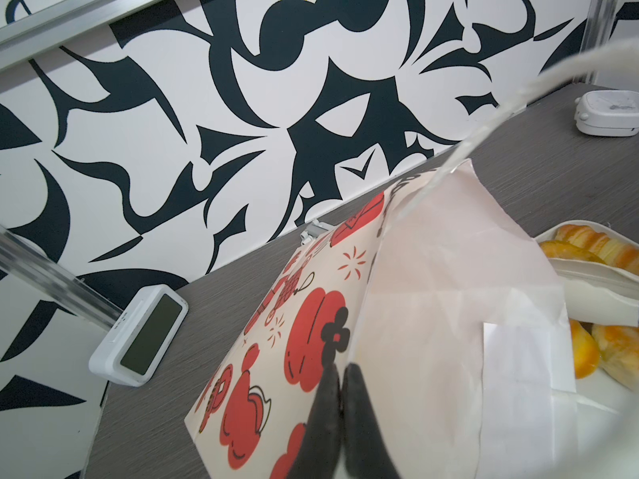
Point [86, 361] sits 53.0cm from the camera.
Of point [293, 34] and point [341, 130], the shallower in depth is point [293, 34].
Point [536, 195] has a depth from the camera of 40.8cm.
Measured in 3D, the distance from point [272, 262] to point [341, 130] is 27.8cm.
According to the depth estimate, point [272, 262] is 53.0cm from the camera.
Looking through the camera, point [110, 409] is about 44.0cm away.
